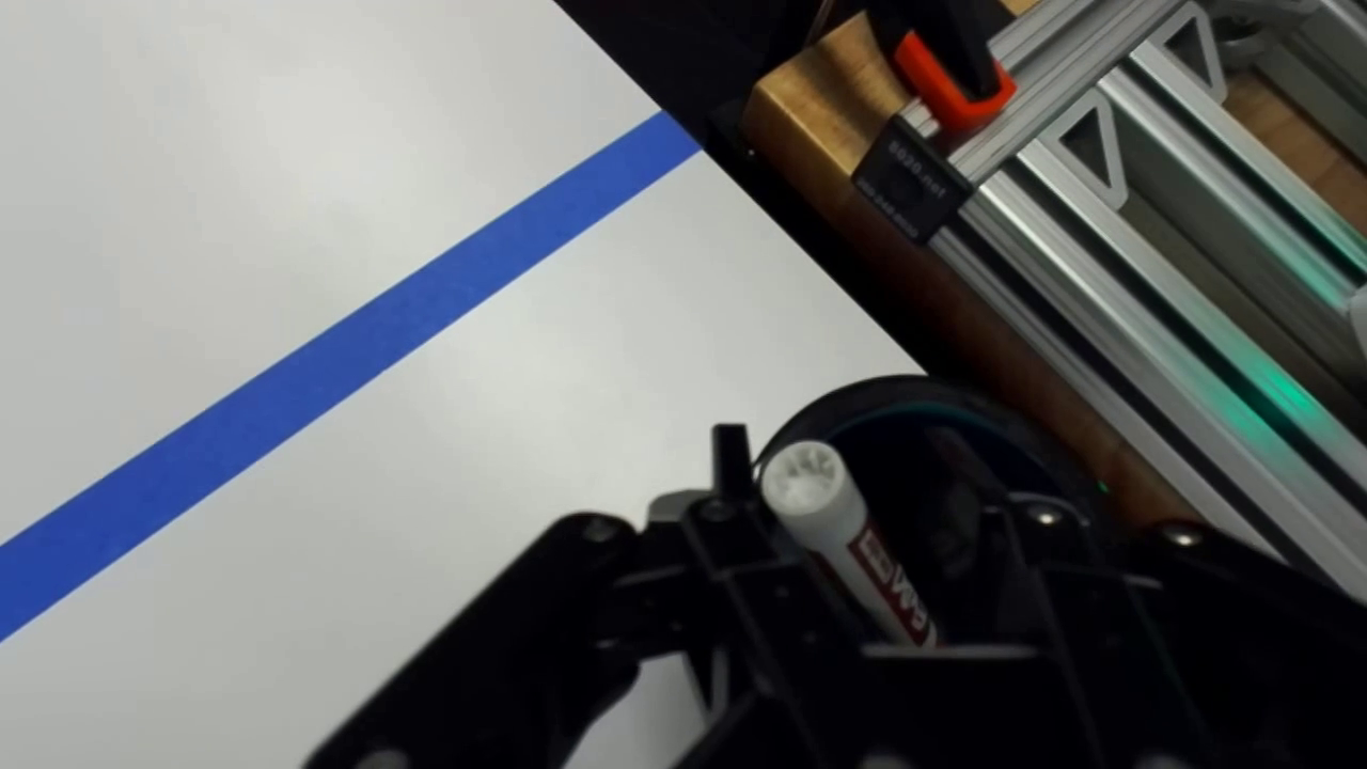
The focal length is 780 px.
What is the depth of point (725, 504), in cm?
12.7
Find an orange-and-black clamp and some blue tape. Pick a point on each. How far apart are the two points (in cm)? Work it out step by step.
Orange-and-black clamp: at (956, 81), depth ≈ 26.1 cm
Blue tape: at (158, 484), depth ≈ 23.9 cm
Offset across the image ≈ 28.3 cm
Depth offset = 26.1 - 23.9 = 2.2 cm
Distance = √(offset across the image² + depth offset²) = √(28.3² + 2.2²) = 28.4 cm
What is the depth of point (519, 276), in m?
0.285
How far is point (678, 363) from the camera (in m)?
0.285
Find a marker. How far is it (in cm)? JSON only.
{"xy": [808, 489], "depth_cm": 16.8}
